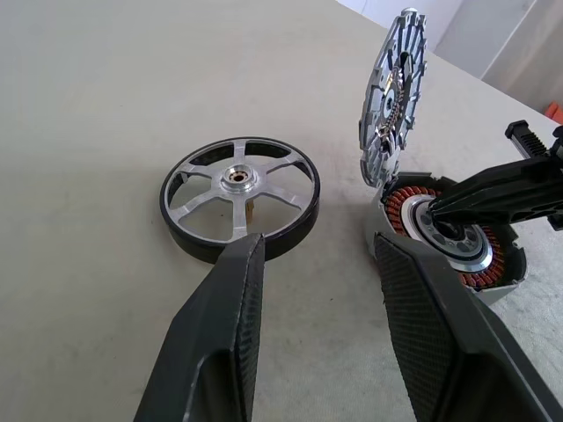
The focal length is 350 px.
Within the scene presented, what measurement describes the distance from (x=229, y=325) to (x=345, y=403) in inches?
2.99

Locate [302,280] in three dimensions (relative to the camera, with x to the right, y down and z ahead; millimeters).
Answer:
(9, 28, 148)

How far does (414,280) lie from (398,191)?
0.378ft

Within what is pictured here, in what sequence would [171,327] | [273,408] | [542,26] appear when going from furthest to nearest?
[542,26]
[273,408]
[171,327]

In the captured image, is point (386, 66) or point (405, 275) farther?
point (386, 66)

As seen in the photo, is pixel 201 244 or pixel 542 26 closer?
pixel 201 244

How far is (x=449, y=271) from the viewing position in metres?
0.071

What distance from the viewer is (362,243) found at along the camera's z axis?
0.568 feet

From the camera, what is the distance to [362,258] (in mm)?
167

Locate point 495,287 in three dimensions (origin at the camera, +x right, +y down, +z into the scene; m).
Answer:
(0.095, 0.032, 0.150)

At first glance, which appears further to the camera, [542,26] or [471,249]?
[542,26]

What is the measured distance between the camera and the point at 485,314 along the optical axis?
0.062 meters

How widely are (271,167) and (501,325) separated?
10.9 centimetres

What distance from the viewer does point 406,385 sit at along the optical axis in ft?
0.273

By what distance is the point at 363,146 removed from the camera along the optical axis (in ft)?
0.419

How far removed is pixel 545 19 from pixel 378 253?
1.455 meters

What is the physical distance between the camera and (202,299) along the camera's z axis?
6.7 centimetres

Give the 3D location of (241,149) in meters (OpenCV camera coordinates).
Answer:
(-0.018, -0.031, 0.162)

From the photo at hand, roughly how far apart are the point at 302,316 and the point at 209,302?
0.250 feet

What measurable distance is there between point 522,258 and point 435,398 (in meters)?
0.133

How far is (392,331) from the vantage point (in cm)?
10.0

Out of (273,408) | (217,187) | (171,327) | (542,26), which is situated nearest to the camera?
(171,327)

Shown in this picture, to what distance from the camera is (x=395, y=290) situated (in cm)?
8.9
